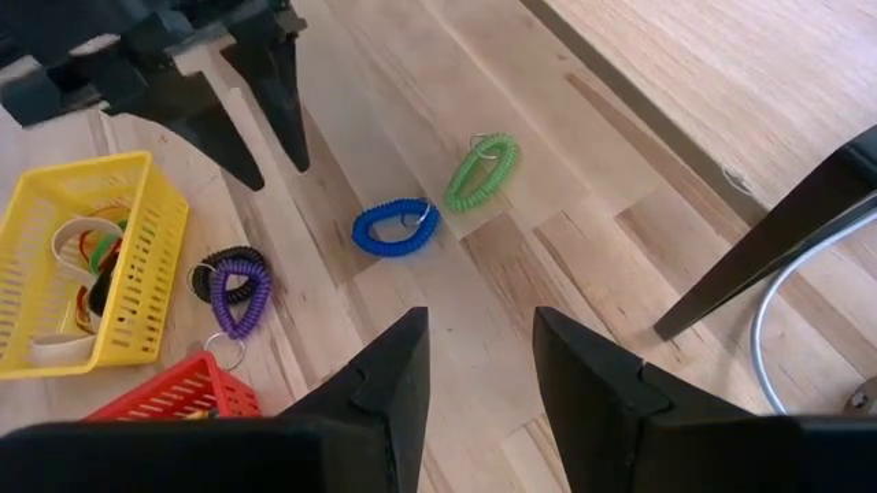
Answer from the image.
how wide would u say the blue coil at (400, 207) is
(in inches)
1.6 inches.
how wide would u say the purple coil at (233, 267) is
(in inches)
1.5 inches.
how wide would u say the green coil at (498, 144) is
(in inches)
1.2 inches.
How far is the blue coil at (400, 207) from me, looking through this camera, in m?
0.312 metres.
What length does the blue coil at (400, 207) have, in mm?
60 millimetres.
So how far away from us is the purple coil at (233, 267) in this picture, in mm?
305 millimetres.
